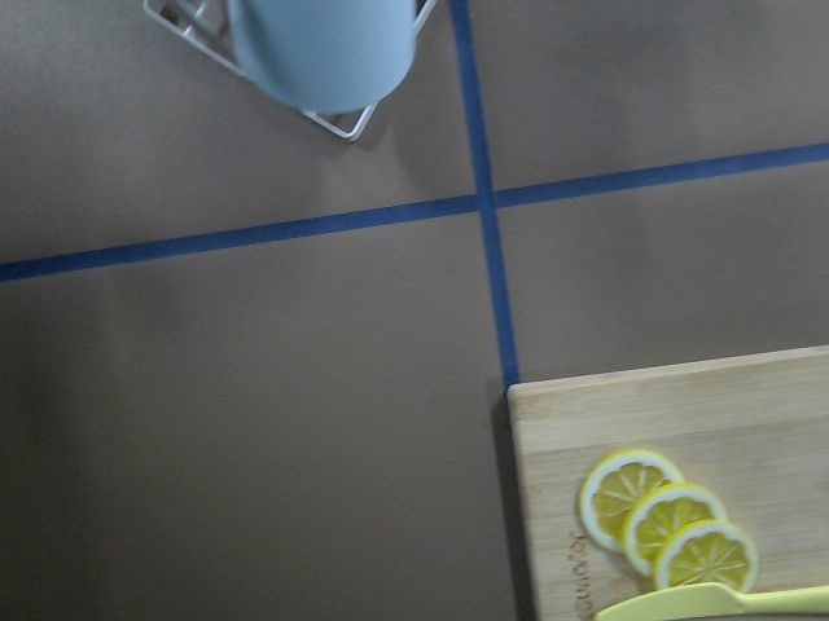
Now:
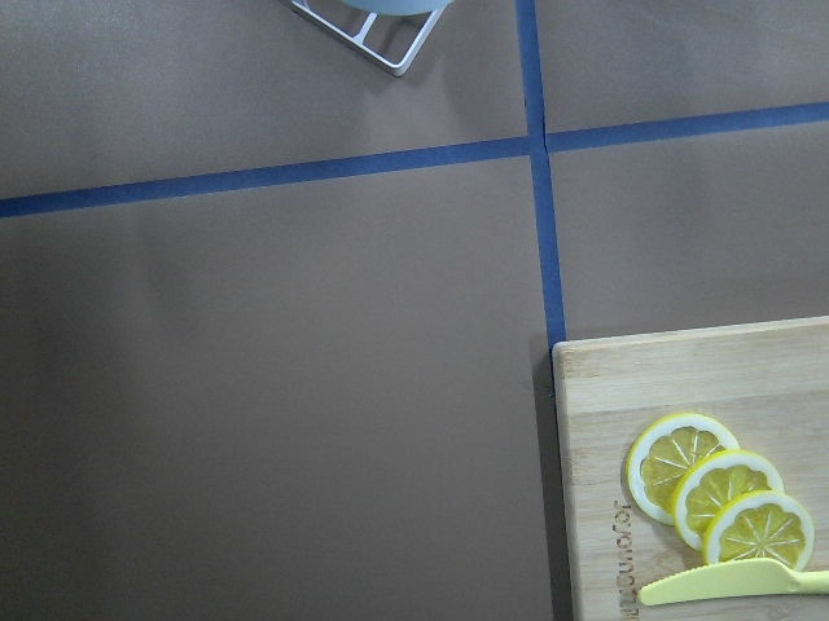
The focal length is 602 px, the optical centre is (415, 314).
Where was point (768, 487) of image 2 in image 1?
[712, 516]
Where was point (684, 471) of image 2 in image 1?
[633, 504]
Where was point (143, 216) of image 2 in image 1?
[119, 280]
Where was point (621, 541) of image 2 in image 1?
[577, 569]
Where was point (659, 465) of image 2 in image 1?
[610, 498]
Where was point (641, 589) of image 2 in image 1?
[598, 613]
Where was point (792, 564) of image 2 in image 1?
[738, 587]
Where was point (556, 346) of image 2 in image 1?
[510, 389]
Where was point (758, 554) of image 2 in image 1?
[705, 579]
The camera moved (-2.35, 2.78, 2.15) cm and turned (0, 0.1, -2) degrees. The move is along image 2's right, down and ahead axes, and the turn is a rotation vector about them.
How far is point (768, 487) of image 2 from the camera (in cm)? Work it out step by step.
In image 1: (712, 516)
Lens distortion: small
Without the rotation = (712, 516) rotated by (0, -0.1, 2) degrees = (703, 526)
Shift in x = 703 - 768 = -65 px
Pixels from centre = 703 - 415 = 288 px
Depth = (focal length * move right - pixels from centre * move ahead) / shift = (602 * (-2.35) - 288 * 2.15) / (-65) = (-1414.7 - 619.2) / (-65) = -2033.9 / (-65) = 31.3 cm
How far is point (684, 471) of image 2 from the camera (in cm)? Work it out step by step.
In image 1: (633, 504)
Lens distortion: small
Without the rotation = (633, 504) rotated by (0, -0.1, 2) degrees = (625, 511)
Shift in x = 625 - 684 = -59 px
Pixels from centre = 625 - 415 = 210 px
Depth = (focal length * move right - pixels from centre * move ahead) / shift = (602 * (-2.35) - 210 * 2.15) / (-59) = (-1414.7 - 451.5) / (-59) = -1866.2 / (-59) = 31.6 cm
